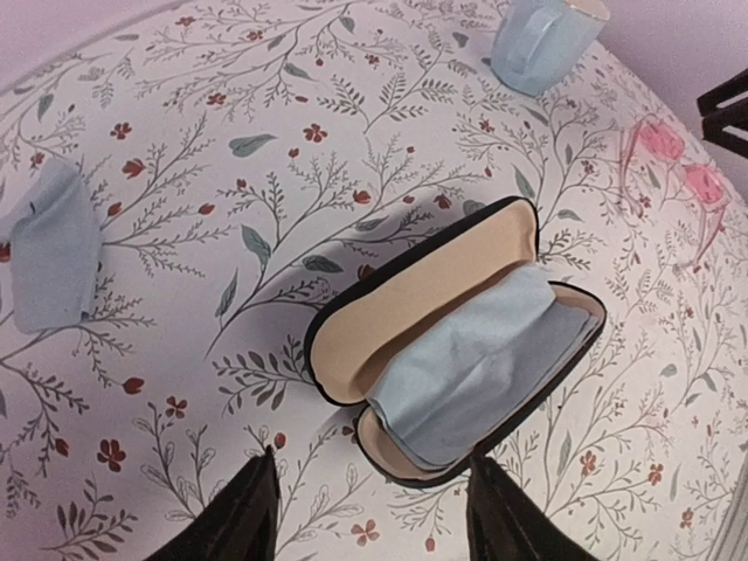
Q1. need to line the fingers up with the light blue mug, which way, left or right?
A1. right

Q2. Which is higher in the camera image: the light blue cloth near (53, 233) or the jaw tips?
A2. the light blue cloth near (53, 233)

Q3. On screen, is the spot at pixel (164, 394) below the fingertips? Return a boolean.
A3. false

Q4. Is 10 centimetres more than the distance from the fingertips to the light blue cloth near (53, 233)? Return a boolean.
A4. false

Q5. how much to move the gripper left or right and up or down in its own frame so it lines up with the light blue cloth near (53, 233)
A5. left by 19.7 centimetres, up by 2.8 centimetres

